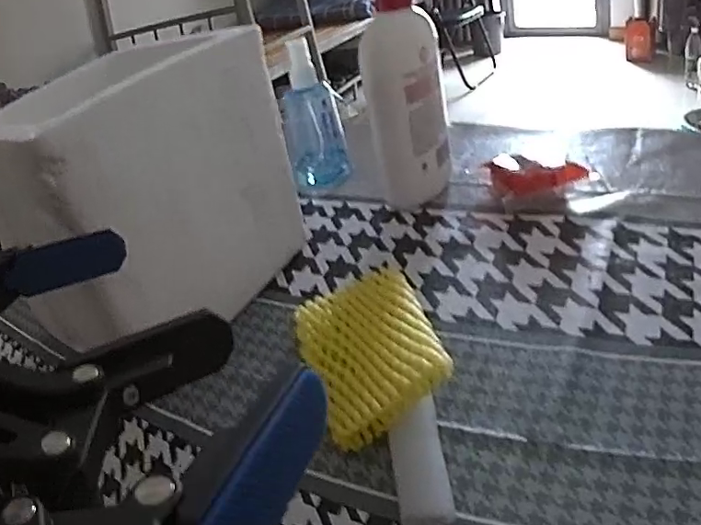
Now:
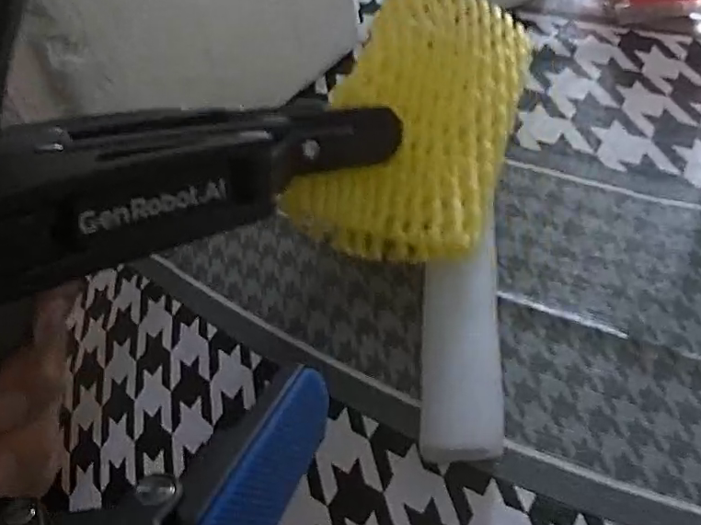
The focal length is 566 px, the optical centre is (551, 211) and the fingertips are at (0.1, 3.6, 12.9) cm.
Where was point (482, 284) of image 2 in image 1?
[426, 417]
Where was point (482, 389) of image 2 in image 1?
[436, 481]
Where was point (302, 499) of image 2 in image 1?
out of view
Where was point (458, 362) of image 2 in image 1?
[418, 466]
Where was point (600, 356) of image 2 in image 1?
[510, 454]
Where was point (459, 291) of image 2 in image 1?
[412, 421]
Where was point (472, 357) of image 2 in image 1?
[427, 462]
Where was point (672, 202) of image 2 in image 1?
[553, 348]
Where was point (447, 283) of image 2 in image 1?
[403, 418]
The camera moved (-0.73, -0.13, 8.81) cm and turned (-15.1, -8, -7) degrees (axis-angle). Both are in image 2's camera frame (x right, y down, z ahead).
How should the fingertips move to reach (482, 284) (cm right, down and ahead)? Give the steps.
In image 1: (426, 417)
Lens distortion: too large to triangulate
Estimated depth ≈ 16.8 cm
Right of the camera = (x - centre x) · depth / focal length = (482 - 551) · 16.8 / 566 = -2.0 cm
Down from the camera = (y - centre y) · depth / focal length = (284 - 211) · 16.8 / 566 = 2.2 cm
Offset = (right, down, depth) - fingertips = (-2.0, 2.2, 16.8) - (0.1, 3.6, 12.9) = (-2.1, -1.4, 3.9) cm
Would closing now pinch that exact spot? no
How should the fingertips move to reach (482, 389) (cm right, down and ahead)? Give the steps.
In image 1: (436, 481)
Lens distortion: too large to triangulate
Estimated depth ≈ 14.4 cm
Right of the camera ≈ -1.8 cm
Down from the camera ≈ 4.7 cm
Offset = (right, down, depth) - fingertips = (-1.8, 4.7, 14.4) - (0.1, 3.6, 12.9) = (-1.9, 1.1, 1.5) cm
Would closing now pinch that exact spot? maybe
